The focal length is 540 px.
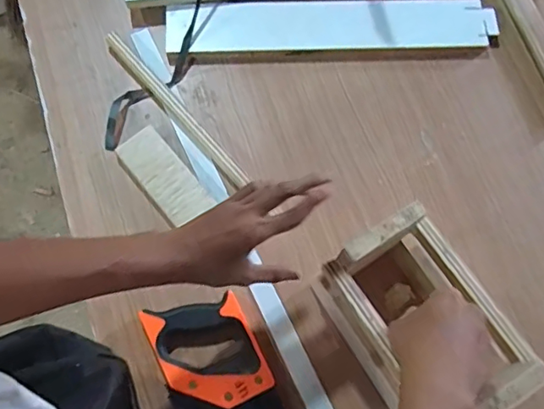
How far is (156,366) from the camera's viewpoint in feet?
2.08

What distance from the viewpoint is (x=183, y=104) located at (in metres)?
0.75

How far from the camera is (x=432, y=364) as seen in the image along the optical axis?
1.411 feet

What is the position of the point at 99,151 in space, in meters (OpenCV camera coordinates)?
(-0.229, -0.071, 0.712)

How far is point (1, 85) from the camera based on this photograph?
59.82 inches

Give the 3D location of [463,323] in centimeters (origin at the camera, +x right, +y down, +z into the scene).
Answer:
(15.7, 9.7, 45.3)

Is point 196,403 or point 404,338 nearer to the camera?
point 404,338

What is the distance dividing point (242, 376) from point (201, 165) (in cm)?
27.0

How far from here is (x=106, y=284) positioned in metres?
0.46

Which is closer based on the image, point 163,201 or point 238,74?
point 163,201

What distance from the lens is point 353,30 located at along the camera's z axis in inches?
30.55

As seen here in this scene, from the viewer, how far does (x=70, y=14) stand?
769mm

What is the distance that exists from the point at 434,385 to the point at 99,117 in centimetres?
53.5

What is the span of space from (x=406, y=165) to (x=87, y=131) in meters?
0.43

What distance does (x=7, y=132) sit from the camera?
148.3 centimetres

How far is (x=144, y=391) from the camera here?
627 mm

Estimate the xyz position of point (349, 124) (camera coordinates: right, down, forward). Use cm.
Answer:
(10.5, -10.8, 73.9)

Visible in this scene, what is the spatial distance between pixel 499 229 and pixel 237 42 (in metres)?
0.44

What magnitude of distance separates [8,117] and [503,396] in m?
1.44

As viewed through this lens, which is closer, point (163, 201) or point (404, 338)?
point (404, 338)

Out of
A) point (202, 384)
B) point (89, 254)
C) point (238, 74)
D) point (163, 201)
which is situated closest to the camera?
point (89, 254)

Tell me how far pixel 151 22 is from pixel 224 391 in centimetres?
51.7

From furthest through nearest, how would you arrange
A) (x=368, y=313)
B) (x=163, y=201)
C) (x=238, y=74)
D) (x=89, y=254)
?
(x=238, y=74)
(x=163, y=201)
(x=368, y=313)
(x=89, y=254)
